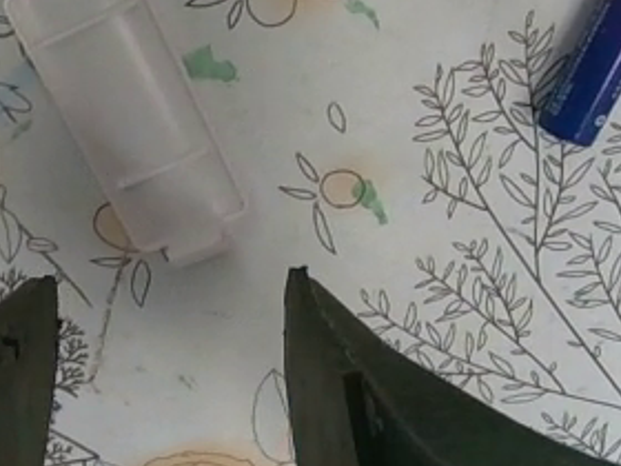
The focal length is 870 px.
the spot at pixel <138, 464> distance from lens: 196 millimetres.
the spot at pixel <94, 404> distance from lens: 187 millimetres.
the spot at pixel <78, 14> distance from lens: 144 millimetres.
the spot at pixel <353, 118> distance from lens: 162 millimetres.
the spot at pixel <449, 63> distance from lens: 159 millimetres.
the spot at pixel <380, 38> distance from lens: 155 millimetres.
